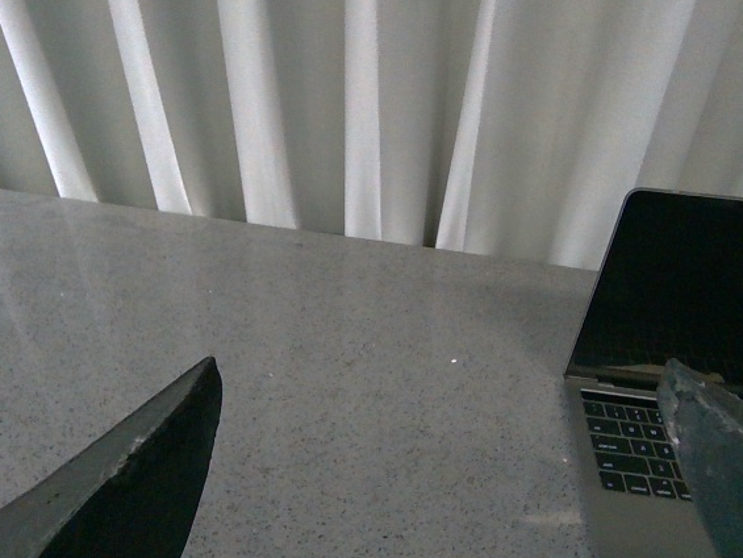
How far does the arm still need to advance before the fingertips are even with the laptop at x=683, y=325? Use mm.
Roughly 282mm
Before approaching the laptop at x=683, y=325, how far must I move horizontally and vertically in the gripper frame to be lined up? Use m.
0.245m to the right and 0.195m down
